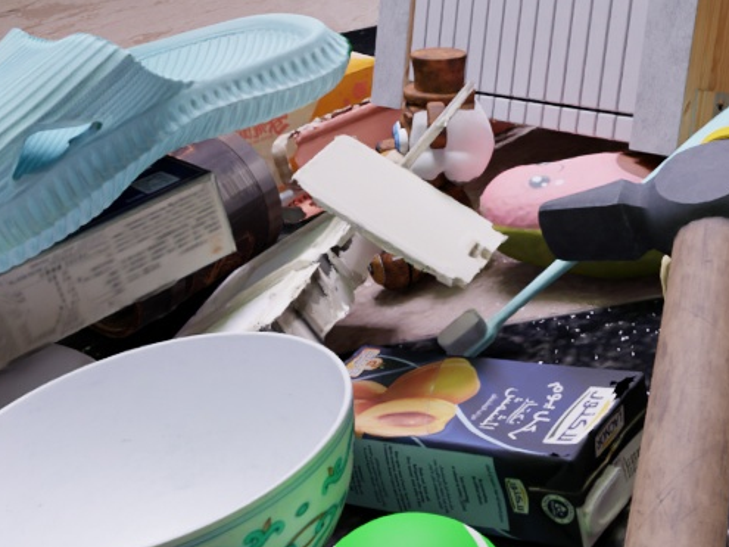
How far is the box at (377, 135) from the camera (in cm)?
84.0
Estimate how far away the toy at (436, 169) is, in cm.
68.6
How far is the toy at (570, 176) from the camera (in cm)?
65.0
